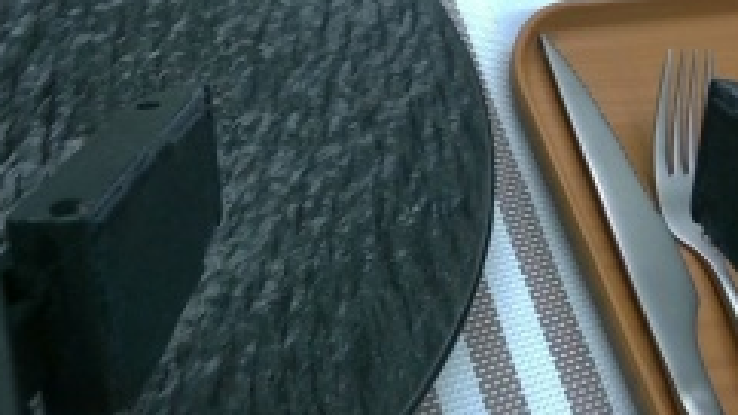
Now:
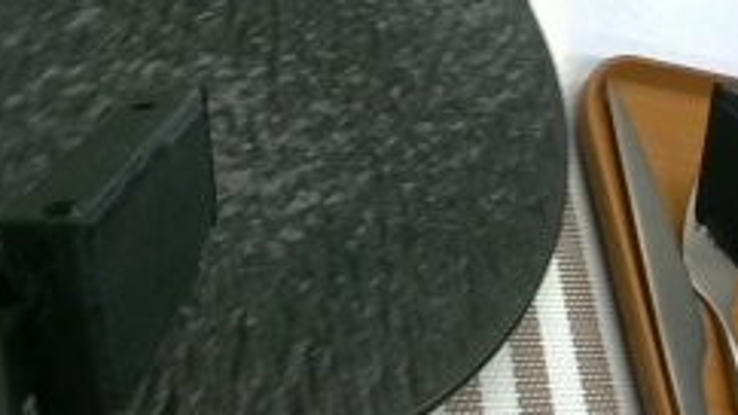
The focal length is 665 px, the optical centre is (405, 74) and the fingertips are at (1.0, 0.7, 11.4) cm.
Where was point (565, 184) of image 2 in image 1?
[495, 168]
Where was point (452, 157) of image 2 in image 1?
[364, 175]
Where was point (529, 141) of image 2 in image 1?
[446, 136]
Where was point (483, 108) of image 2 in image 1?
[392, 112]
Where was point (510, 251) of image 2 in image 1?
[438, 265]
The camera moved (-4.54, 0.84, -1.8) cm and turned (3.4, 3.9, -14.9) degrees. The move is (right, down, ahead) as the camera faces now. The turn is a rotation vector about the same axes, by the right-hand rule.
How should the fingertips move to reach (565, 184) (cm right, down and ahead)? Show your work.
In image 1: (495, 168)
Lens distortion: small
Without the rotation = (495, 168) rotated by (-3.4, -3.9, 14.9) degrees = (418, 222)
Disparity in x = 418 - 565 = -147 px
Pixels from centre = 418 - 405 = 13 px
Depth = (focal length × move right - pixels from centre × move ahead) / disparity = (665 × (-4.54) - 13 × (-1.8)) / (-147) = (-3019.1 - (-23.4)) / (-147) = -2995.7 / (-147) = 20.4 cm
Right of the camera = (x - centre x) × depth / focal length = (565 - 405) × 20.4 / 665 = 4.9 cm
Down from the camera = (y - centre y) × depth / focal length = (184 - 74) × 20.4 / 665 = 3.4 cm
From the fingertips = (right, down, depth) - fingertips = (4.9, 3.4, 20.4) - (1.0, 0.7, 11.4) = (3.9, 2.7, 9.0) cm
Is that point where the fingertips would close? no
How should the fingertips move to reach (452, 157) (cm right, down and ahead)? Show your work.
In image 1: (364, 175)
Lens distortion: small
Without the rotation = (364, 175) rotated by (-3.4, -3.9, 14.9) degrees = (288, 196)
Disparity in x = 288 - 452 = -164 px
Pixels from centre = 288 - 405 = -117 px
Depth = (focal length × move right - pixels from centre × move ahead) / disparity = (665 × (-4.54) - (-117) × (-1.8)) / (-164) = (-3019.1 - 210.6) / (-164) = -3229.7 / (-164) = 19.7 cm
Right of the camera = (x - centre x) × depth / focal length = (452 - 405) × 19.7 / 665 = 1.4 cm
Down from the camera = (y - centre y) × depth / focal length = (157 - 74) × 19.7 / 665 = 2.5 cm
From the fingertips = (right, down, depth) - fingertips = (1.4, 2.5, 19.7) - (1.0, 0.7, 11.4) = (0.4, 1.8, 8.3) cm
Is that point where the fingertips would close? no
